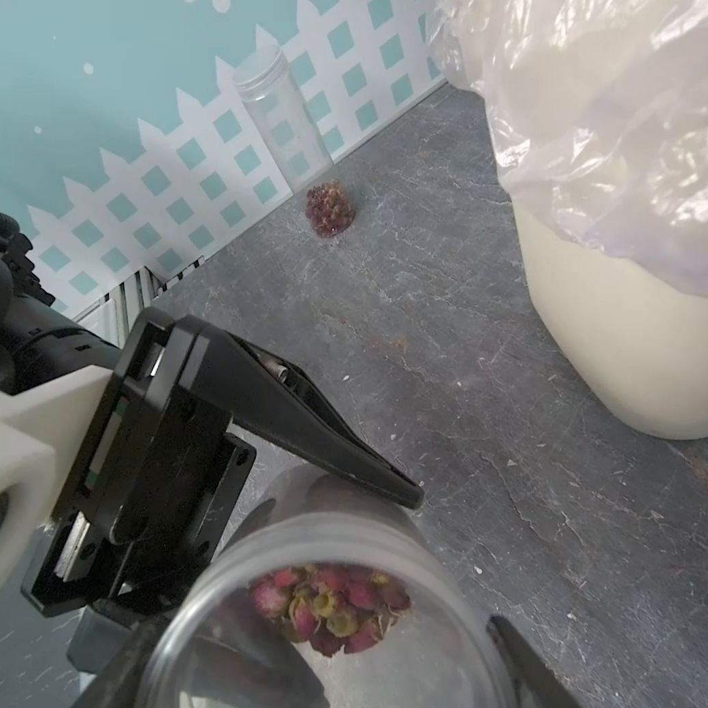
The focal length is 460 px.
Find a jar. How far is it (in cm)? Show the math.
Position in the image: (268, 89)
Edge pixels: (270, 154), (319, 131)
Span in pixels = √((319 - 270)² + (154 - 131)²) = 54 px
Real span ≈ 5.4 cm
Depth = focal length · real span / span in pixels = 460 · 5.4 / 54 = 46.0 cm
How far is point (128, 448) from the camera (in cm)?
13.8
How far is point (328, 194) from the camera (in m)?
0.528
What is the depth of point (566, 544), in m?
0.297
